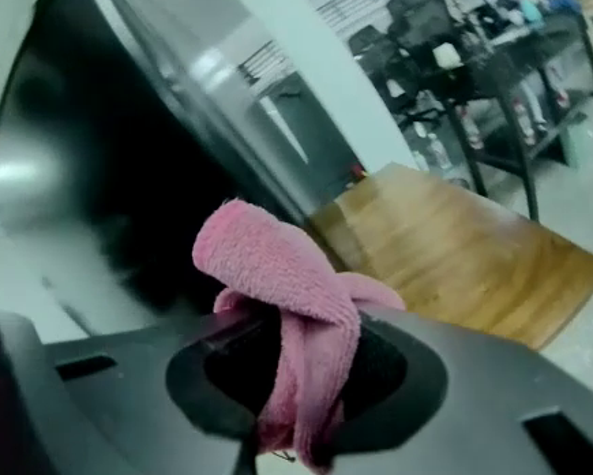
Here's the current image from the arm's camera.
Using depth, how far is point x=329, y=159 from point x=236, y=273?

1378 millimetres.

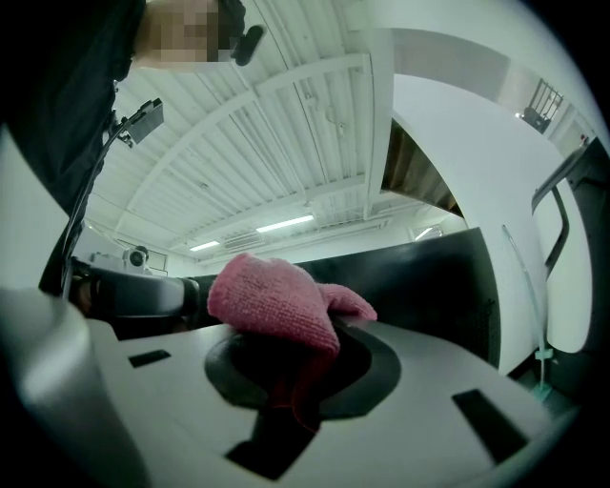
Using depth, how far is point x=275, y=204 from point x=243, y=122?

1494 millimetres.

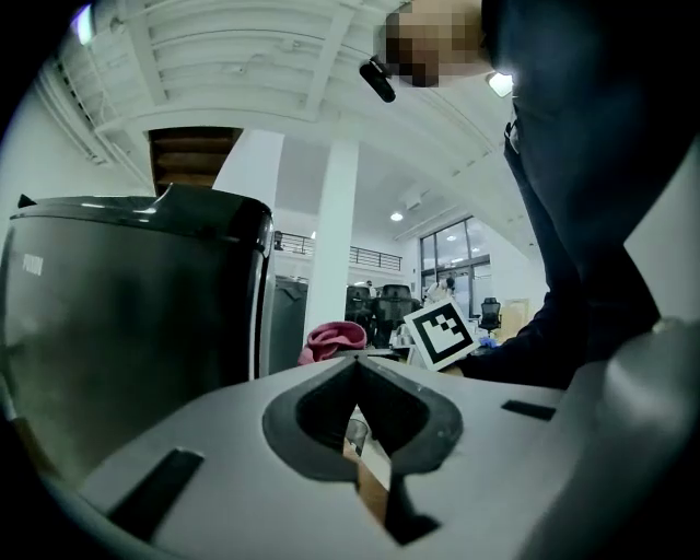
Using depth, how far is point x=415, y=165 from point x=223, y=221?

2023 millimetres.

